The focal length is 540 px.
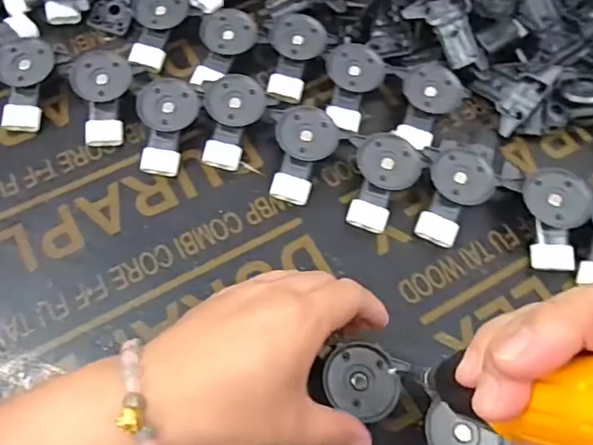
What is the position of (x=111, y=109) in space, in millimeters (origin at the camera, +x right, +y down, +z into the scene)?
(-137, -84, 384)

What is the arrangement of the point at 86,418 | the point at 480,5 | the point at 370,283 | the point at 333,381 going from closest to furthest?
the point at 86,418
the point at 333,381
the point at 370,283
the point at 480,5

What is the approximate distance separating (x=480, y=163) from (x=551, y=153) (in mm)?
86

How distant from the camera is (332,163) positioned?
0.409 m

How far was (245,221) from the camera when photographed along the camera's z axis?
0.383m

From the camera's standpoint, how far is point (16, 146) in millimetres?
378

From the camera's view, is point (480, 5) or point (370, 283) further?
point (480, 5)

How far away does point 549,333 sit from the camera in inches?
6.95

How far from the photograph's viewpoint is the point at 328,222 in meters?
0.392

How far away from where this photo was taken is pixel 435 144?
41.9 cm

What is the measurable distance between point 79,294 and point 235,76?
19.1cm

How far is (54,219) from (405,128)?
0.267 m

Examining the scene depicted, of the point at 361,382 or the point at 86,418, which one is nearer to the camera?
the point at 86,418

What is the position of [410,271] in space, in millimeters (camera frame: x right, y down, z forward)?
(77, 33, 388)

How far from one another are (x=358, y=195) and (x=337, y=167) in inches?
1.24

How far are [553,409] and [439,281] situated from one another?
0.207 meters

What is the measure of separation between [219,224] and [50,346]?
13.6cm

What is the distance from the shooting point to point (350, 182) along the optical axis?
1.343ft

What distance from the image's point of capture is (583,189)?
1.299 ft

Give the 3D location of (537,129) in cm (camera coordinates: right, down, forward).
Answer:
(18.1, -7.2, 43.4)

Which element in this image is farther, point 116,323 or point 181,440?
point 116,323

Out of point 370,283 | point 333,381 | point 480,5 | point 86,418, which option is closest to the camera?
point 86,418

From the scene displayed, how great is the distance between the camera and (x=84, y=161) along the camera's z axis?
1.242 feet
